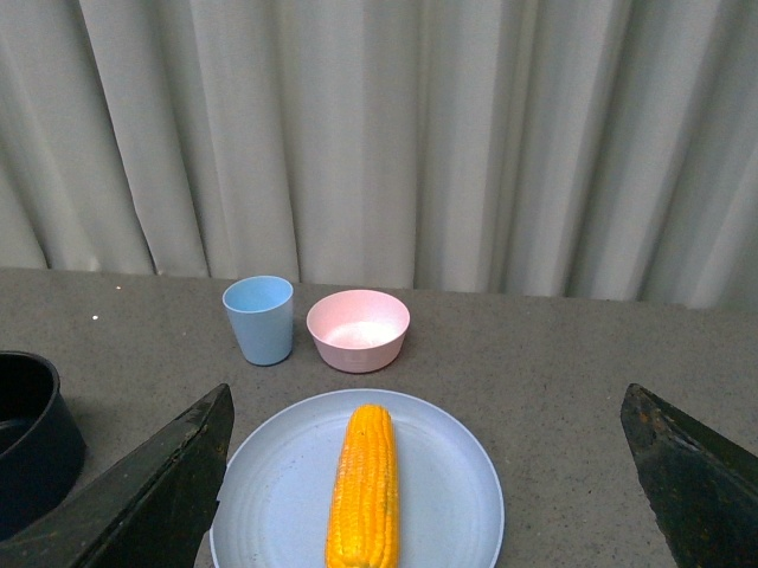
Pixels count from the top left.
How far should the fingers shift up or down, in the wrist frame, to be in line with the corn?
(a) up: 23.0 centimeters
(b) down: 23.0 centimeters
b
How far is the cup @ (251,316) laterally from where the fingertips are?
(a) right: 14.5 centimeters
(b) left: 14.5 centimeters
b
Measure the sideways offset of the corn from the jaws.
left: 1.9 centimeters
How far must the jaws travel forward to reach the level of the cup @ (251,316)?
(a) 24.6 centimeters
(b) 34.5 centimeters
b
Please estimate how far the corn lies ahead of the gripper tips along its pointing axis.
(a) 7.4 centimeters
(b) 12.8 centimeters
b
